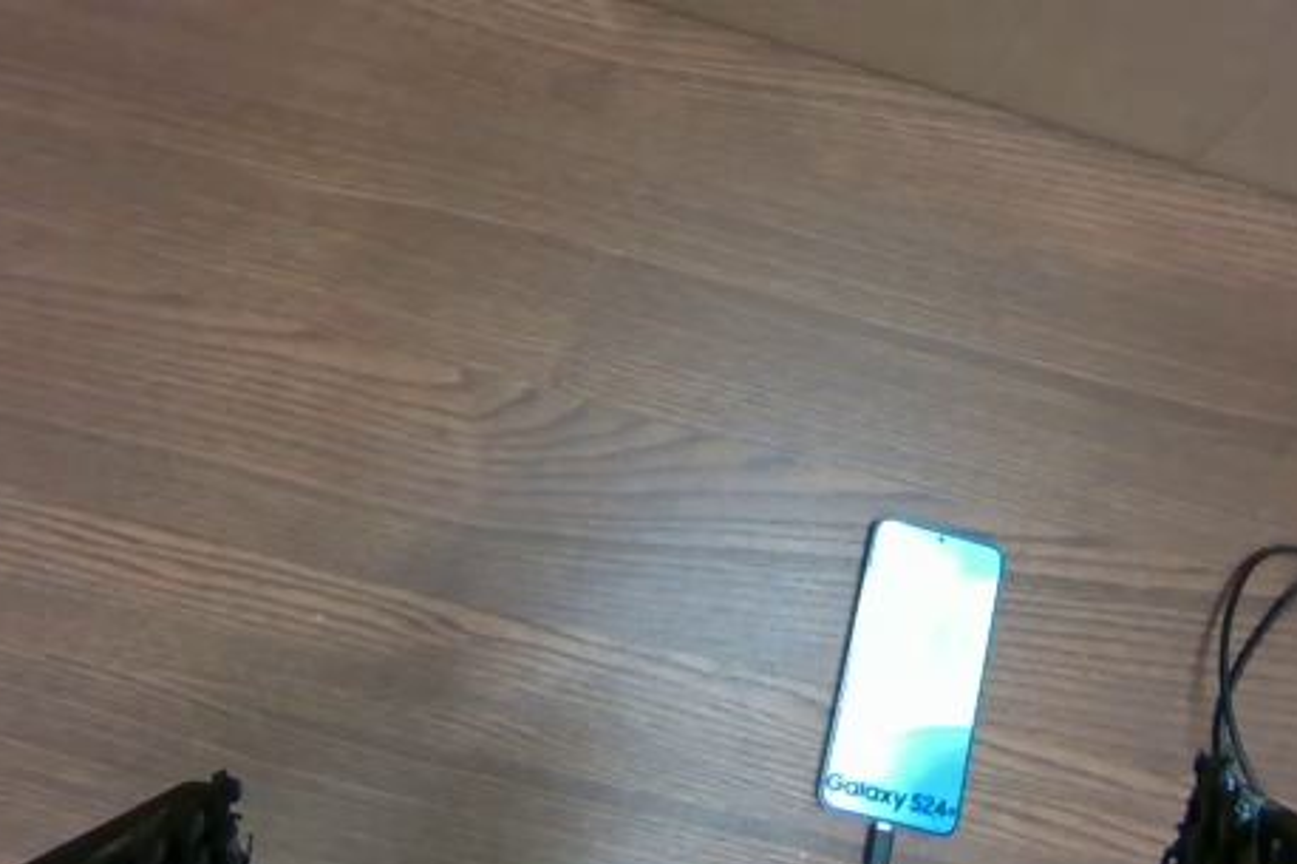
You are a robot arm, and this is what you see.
The distance from the camera to the phone at (927,596) is 0.498 m.
In real life, the phone at (927,596) is about 0.156 m long.
For the phone at (927,596), the width is 0.077 m.
